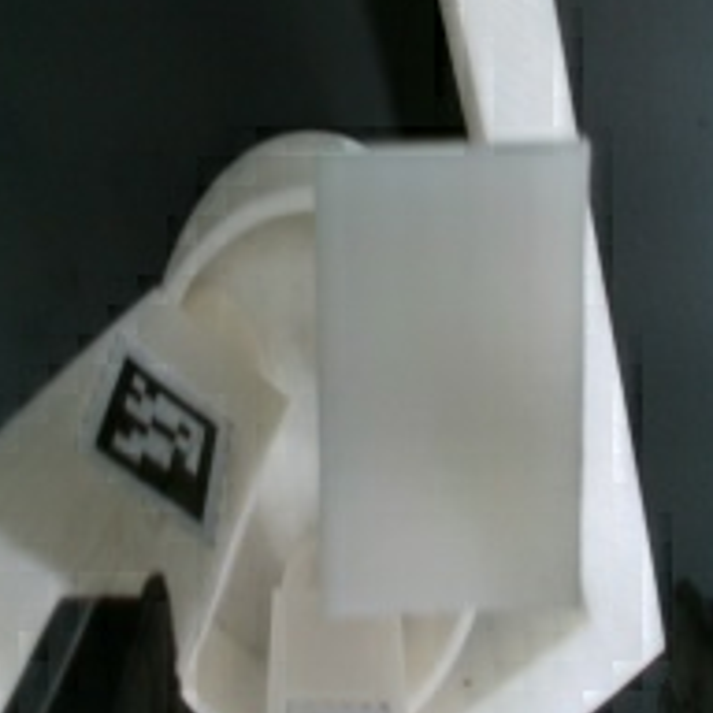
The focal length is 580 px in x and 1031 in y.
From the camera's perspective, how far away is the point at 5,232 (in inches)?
6.51

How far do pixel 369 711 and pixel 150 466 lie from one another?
0.217 ft

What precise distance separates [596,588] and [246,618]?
0.343ft

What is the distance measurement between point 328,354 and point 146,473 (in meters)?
0.044

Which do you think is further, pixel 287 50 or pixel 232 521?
pixel 287 50

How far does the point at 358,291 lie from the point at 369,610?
2.5 cm

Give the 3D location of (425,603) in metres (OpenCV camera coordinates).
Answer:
(0.010, 0.019, 0.082)

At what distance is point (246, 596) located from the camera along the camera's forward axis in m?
0.184

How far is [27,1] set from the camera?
15.2 cm

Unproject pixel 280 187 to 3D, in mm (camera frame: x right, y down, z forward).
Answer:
(-18, -22, 136)

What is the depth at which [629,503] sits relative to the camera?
16.2cm

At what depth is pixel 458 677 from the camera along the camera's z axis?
179 millimetres

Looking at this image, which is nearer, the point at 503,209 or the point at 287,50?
the point at 503,209

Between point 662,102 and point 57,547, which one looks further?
point 662,102

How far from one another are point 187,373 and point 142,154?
0.052 meters

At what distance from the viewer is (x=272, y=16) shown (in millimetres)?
156

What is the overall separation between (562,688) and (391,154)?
0.134 metres

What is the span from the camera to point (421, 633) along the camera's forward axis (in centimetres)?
17.9

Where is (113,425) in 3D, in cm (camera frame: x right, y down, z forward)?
(-4.4, 0.7, 10.8)

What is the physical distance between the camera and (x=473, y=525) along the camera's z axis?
0.268ft

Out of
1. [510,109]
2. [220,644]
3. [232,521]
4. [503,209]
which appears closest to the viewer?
[503,209]

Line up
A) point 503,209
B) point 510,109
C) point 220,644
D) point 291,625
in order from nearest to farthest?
1. point 503,209
2. point 510,109
3. point 291,625
4. point 220,644

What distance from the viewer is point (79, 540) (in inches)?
3.62
